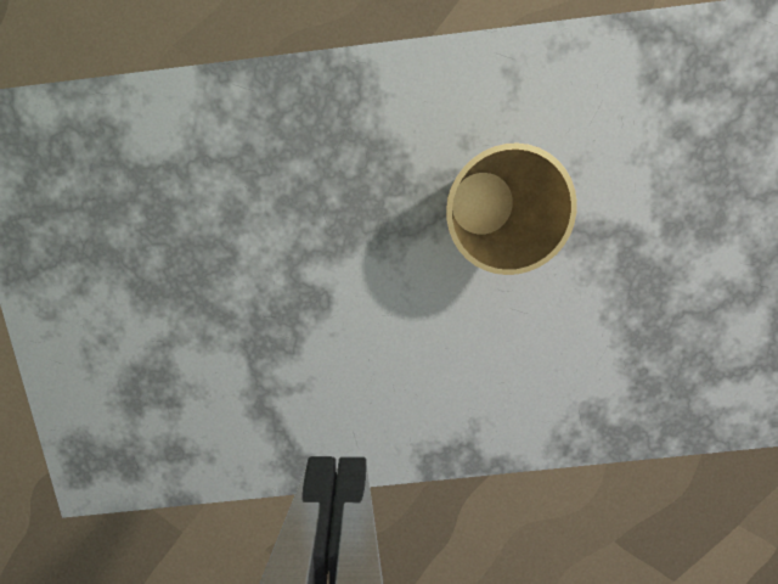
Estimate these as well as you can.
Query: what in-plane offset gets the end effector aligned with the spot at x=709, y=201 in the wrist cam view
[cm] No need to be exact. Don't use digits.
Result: right twenty-four centimetres / up zero centimetres
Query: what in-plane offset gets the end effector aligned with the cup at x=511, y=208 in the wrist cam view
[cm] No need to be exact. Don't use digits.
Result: right ten centimetres / up zero centimetres
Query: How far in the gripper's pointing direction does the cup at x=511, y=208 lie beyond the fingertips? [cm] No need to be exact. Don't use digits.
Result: twenty-five centimetres
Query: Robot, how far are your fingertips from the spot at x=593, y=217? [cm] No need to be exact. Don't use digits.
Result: thirty centimetres
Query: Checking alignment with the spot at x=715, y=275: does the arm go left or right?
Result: right
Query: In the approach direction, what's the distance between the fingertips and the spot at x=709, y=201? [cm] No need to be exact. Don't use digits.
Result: twenty-five centimetres
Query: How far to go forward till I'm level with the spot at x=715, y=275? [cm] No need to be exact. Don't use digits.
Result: twenty-four centimetres
